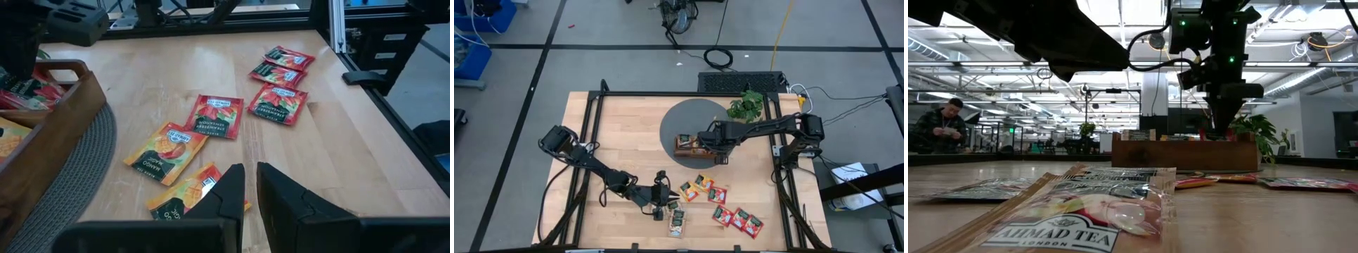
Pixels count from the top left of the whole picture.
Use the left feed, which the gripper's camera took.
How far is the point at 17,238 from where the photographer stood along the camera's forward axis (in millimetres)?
195

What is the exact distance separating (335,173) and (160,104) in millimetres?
238

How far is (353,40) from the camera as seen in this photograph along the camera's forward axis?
0.51m

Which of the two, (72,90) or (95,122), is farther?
(95,122)

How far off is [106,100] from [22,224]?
0.18 m

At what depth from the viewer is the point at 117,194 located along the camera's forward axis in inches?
8.79

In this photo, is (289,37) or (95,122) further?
(289,37)

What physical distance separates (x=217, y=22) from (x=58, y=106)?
351 millimetres

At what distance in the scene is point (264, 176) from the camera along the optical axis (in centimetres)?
8.8

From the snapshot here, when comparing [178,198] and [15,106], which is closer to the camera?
[178,198]

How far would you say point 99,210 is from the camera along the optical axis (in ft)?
0.69

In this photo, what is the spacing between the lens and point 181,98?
329mm

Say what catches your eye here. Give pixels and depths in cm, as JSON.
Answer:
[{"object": "orange sachet", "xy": [187, 197], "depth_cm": 21.4}]

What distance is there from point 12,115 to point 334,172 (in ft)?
1.14

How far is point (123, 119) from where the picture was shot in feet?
0.99

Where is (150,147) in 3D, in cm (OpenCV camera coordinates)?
(-8.8, 2.2, 26.1)

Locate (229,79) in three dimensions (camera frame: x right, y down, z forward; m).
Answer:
(0.005, -0.079, 0.361)

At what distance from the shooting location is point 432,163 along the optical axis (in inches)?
9.12
